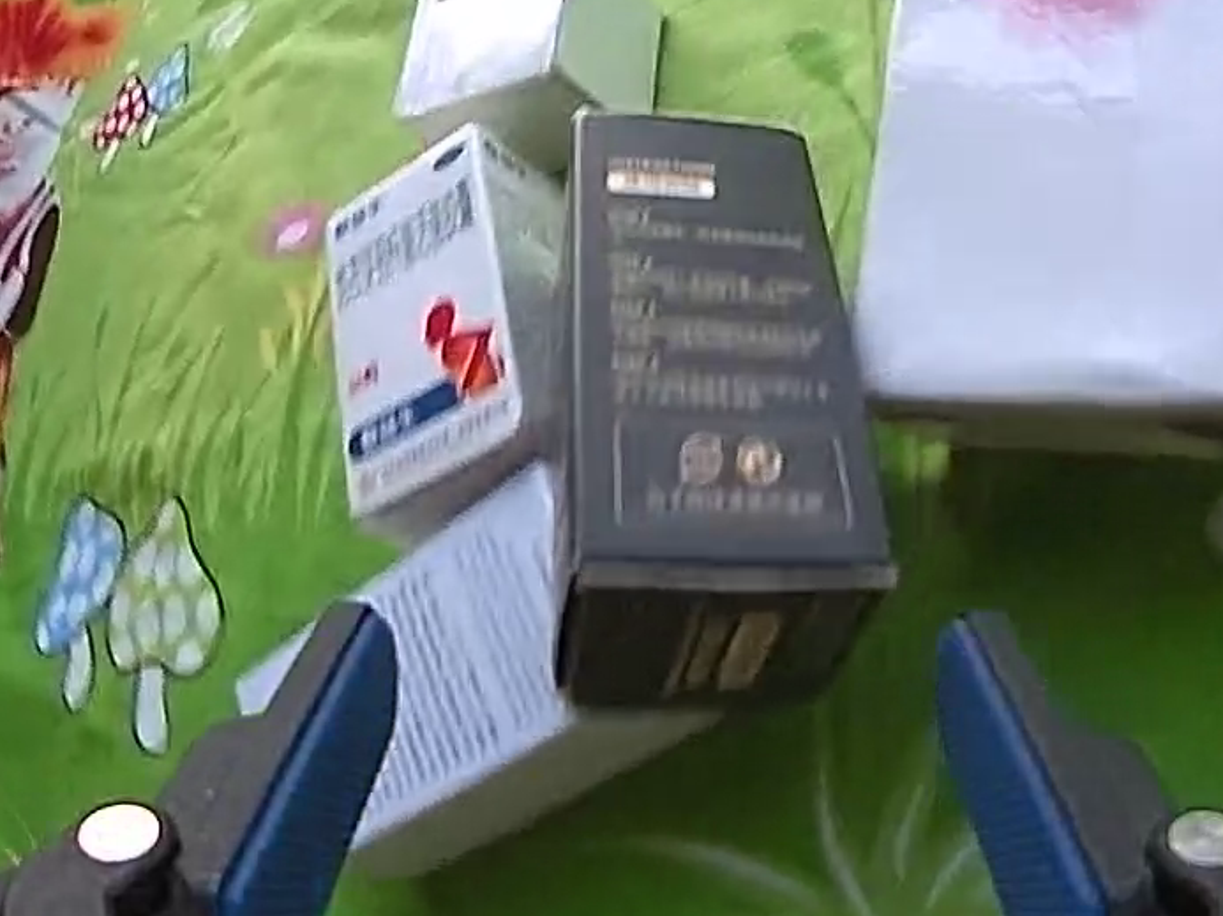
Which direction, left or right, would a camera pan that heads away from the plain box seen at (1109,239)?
left
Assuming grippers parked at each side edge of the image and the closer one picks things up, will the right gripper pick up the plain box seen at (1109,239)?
yes
